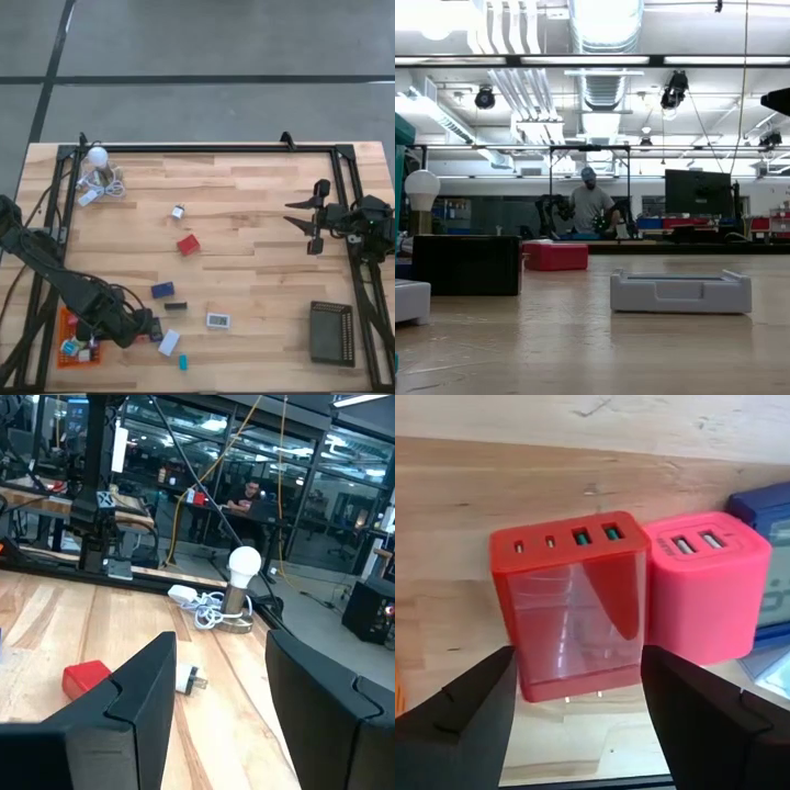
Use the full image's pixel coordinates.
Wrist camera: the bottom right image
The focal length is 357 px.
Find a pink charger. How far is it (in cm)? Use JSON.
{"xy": [705, 587], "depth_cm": 9.7}
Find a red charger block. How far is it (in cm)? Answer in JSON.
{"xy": [568, 598], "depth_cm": 10.1}
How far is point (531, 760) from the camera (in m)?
0.187
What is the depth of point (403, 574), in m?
0.115
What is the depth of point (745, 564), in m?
0.095
